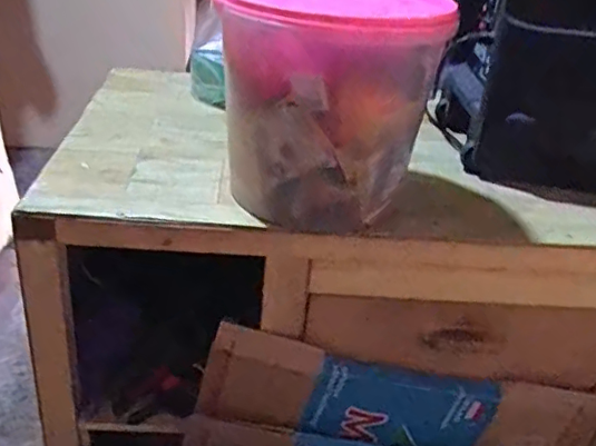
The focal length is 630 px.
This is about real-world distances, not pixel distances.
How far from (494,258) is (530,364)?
169 millimetres

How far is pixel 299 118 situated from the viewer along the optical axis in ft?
2.168

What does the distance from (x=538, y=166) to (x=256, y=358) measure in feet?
1.555

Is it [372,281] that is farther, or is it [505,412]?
[505,412]

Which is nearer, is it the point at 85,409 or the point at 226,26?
the point at 226,26

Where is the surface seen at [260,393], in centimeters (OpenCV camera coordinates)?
(-4.8, 21.7, 80.0)

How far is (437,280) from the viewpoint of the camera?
76.4cm

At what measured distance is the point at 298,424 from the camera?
81.7 centimetres

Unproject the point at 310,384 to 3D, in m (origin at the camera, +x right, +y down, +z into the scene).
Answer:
(0.015, 0.206, 0.802)

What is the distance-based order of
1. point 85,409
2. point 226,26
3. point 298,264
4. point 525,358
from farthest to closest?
point 85,409
point 525,358
point 298,264
point 226,26

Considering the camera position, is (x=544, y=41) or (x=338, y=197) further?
(x=544, y=41)

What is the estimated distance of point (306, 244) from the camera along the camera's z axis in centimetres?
72.9

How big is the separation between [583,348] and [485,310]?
15.2cm

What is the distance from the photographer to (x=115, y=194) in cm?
76.3

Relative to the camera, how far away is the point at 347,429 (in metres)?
0.825

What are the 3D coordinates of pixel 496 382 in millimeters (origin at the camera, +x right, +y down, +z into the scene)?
(260, 209, 831)

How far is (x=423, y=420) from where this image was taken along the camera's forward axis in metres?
0.834

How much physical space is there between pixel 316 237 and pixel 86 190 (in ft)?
0.945

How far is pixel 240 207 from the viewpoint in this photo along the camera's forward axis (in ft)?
2.491

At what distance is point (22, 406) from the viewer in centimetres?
172.6

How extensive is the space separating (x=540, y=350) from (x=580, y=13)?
425 mm

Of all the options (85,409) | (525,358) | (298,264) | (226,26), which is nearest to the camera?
(226,26)

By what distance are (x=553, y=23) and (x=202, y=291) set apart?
558mm
